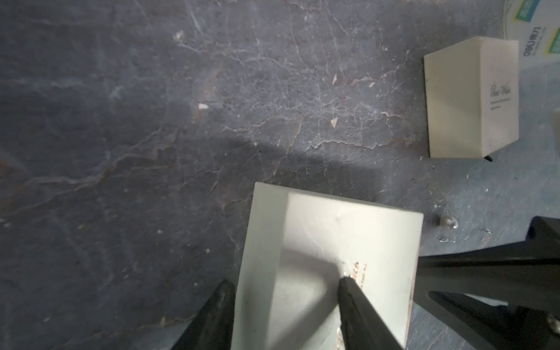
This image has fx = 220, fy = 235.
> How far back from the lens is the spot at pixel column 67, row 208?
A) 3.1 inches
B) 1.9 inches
A
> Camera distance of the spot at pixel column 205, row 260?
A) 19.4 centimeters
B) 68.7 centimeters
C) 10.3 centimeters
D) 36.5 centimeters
C
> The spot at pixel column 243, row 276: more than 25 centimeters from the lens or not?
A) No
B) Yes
A
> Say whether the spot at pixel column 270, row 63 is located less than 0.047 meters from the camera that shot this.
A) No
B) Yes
A
